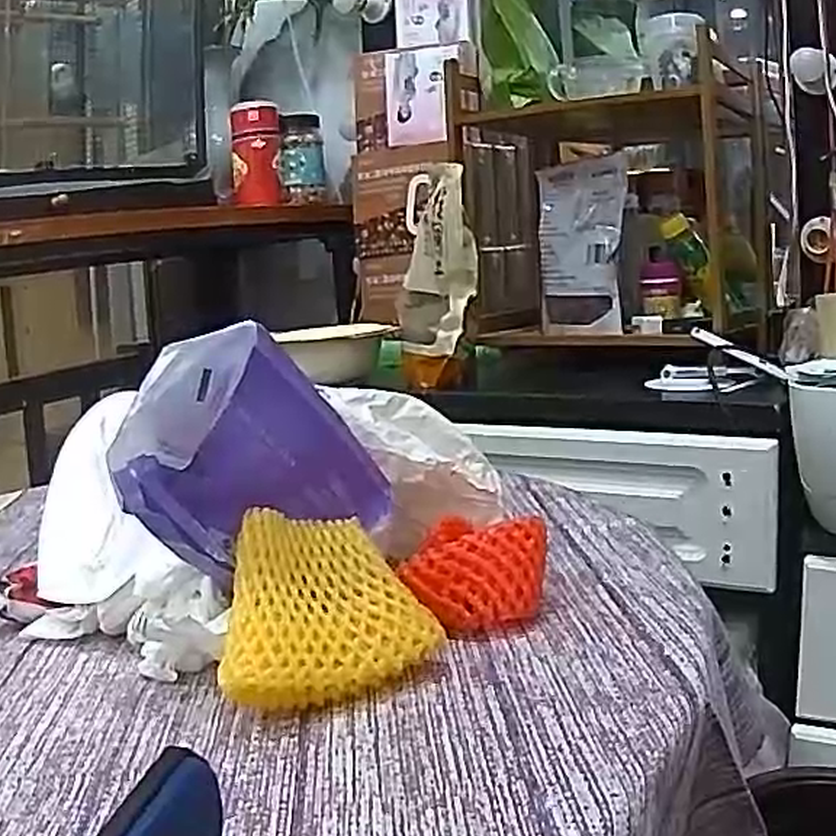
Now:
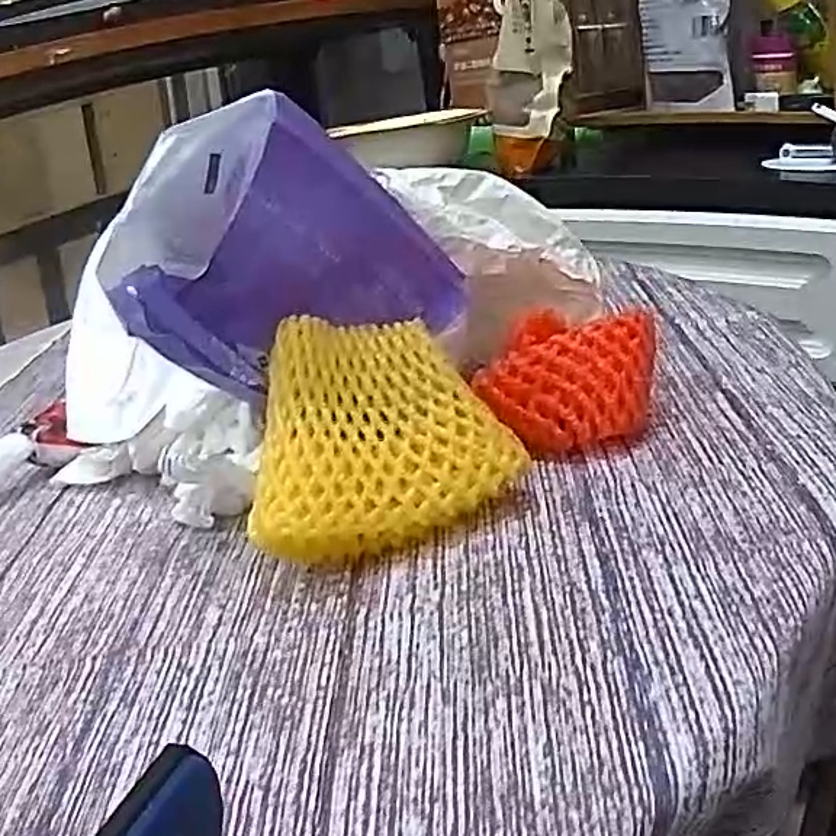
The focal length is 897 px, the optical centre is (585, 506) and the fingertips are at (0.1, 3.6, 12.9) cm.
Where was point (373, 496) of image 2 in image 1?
[320, 657]
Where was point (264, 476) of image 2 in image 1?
[232, 636]
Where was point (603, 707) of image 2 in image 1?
[509, 814]
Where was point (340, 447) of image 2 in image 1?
[294, 616]
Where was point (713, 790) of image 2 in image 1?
out of view
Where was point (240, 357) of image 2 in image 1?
[212, 538]
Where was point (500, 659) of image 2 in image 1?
[426, 782]
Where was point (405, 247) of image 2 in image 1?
[346, 457]
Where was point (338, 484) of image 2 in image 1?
[293, 645]
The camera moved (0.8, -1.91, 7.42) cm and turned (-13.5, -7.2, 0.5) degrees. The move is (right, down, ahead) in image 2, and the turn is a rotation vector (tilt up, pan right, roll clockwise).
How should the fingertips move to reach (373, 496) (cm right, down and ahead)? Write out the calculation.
In image 1: (320, 657)
Lens distortion: too large to triangulate
Estimated depth ≈ 29.2 cm
Right of the camera = (x − centre x) × depth / focal length = (373 − 585) × 29.2 / 897 = -6.9 cm
Down from the camera = (y − centre y) × depth / focal length = (496 − 506) × 29.2 / 897 = -0.3 cm
From the fingertips = (right, down, depth) − fingertips = (-6.9, -0.3, 29.2) − (0.1, 3.6, 12.9) = (-7.0, -3.9, 16.3) cm
If I closed now, would that point be between the fingertips? no
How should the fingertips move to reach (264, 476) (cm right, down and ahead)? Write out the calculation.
In image 1: (232, 636)
Lens distortion: too large to triangulate
Estimated depth ≈ 28.5 cm
Right of the camera ≈ -10.7 cm
Down from the camera ≈ -1.0 cm
From the fingertips = (right, down, depth) − fingertips = (-10.7, -1.0, 28.5) − (0.1, 3.6, 12.9) = (-10.8, -4.6, 15.6) cm
If I closed now, would that point be between the fingertips? no
